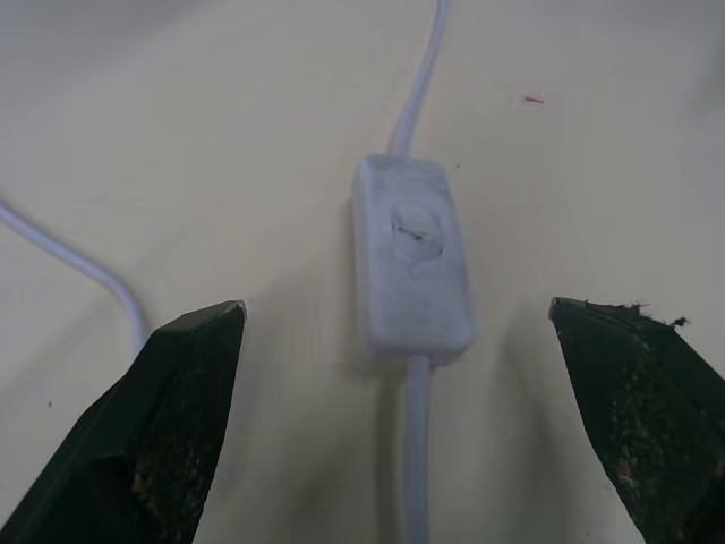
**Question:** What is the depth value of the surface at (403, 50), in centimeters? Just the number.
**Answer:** 18.3

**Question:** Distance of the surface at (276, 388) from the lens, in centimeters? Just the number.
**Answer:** 11.0

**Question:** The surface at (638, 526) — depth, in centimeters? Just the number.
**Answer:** 7.1

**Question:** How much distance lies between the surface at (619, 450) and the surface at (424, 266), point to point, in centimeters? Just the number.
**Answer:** 5.2

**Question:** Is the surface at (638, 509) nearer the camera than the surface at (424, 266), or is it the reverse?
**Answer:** surface at (638, 509)

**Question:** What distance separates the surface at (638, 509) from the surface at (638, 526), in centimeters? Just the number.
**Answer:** 0.3

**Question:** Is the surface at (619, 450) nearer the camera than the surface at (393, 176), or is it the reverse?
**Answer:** surface at (619, 450)

